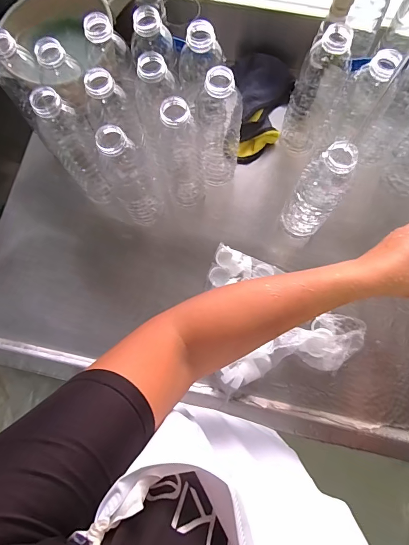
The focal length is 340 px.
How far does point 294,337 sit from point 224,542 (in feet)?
0.983

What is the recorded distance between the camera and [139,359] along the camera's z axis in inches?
10.77

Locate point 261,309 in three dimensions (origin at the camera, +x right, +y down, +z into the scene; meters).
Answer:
(0.056, 0.036, 0.330)

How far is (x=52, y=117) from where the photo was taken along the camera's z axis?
383 millimetres

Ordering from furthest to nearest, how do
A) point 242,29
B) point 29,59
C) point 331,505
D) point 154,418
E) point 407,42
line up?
1. point 242,29
2. point 407,42
3. point 29,59
4. point 331,505
5. point 154,418

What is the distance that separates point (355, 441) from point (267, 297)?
0.292 meters

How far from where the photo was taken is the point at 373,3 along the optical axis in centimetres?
43.1

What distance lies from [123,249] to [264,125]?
31.2 cm

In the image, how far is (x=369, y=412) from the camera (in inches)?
19.06

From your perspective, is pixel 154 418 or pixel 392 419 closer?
pixel 154 418

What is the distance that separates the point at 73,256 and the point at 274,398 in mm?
383

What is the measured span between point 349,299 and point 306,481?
0.190m

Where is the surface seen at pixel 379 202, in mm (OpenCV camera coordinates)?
(291, -117, 567)

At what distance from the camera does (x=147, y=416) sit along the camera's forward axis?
246 mm

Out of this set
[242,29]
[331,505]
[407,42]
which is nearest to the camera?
[331,505]

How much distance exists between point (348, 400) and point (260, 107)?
47.9cm

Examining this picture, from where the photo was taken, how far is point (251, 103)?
569mm

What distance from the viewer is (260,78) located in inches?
22.62

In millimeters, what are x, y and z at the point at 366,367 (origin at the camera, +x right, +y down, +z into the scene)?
(239, 141, 502)

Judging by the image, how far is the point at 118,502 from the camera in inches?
7.61

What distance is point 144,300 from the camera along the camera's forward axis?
539mm

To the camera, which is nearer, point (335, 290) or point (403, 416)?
point (335, 290)

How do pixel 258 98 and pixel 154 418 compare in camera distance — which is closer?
pixel 154 418
